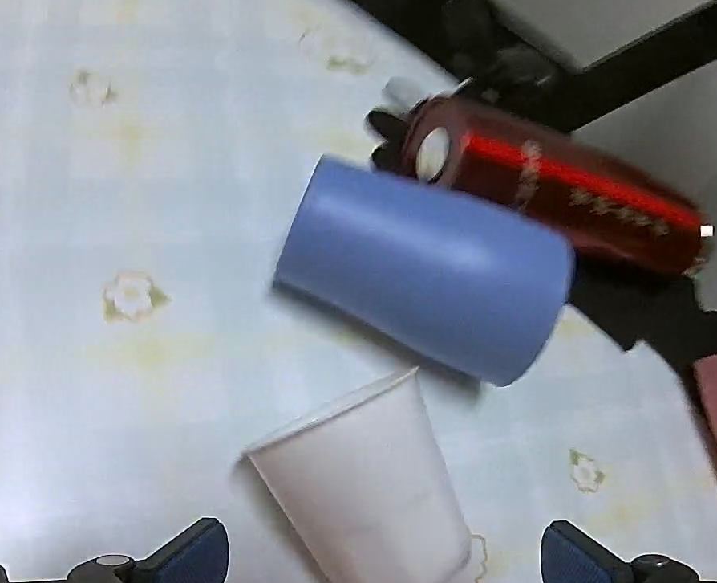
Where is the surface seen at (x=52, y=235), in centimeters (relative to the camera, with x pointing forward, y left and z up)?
(21.4, 12.0, 2.6)

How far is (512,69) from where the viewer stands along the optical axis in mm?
538

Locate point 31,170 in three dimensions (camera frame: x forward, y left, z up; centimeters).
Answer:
(22.2, 13.6, 5.5)

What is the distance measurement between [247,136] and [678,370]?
0.291m

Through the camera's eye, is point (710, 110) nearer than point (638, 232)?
No

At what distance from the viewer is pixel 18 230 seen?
0.208 metres

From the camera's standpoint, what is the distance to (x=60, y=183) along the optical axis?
0.739ft

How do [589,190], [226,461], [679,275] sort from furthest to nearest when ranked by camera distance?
[679,275], [589,190], [226,461]

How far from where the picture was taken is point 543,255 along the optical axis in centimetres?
22.2

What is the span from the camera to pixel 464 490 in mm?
240

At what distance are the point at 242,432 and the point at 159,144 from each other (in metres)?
0.134

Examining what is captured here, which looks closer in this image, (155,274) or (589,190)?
(155,274)

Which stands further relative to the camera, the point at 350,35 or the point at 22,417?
the point at 350,35

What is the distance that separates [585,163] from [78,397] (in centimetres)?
25.5

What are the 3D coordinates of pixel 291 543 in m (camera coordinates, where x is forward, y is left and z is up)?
(0.199, 0.025, -0.089)

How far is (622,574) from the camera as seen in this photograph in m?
0.097

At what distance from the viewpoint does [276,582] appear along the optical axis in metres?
0.190

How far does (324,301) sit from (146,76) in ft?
0.483

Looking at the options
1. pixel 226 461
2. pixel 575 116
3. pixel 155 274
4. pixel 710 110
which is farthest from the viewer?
pixel 710 110

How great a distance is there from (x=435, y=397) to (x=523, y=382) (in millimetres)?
53

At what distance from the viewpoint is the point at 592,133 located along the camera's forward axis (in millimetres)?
976

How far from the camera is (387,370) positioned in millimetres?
250

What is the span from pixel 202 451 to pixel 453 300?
108 mm
